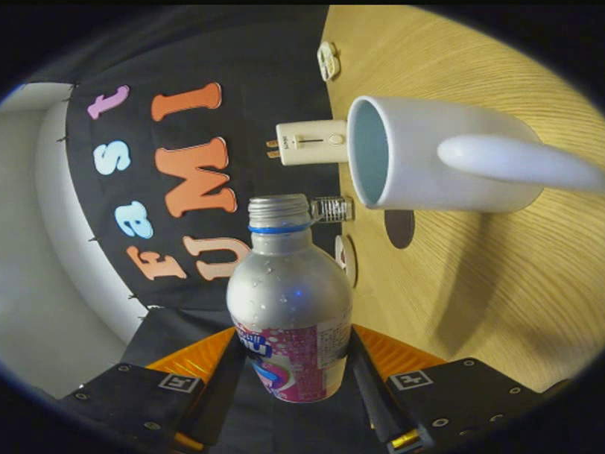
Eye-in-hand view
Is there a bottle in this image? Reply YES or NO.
YES
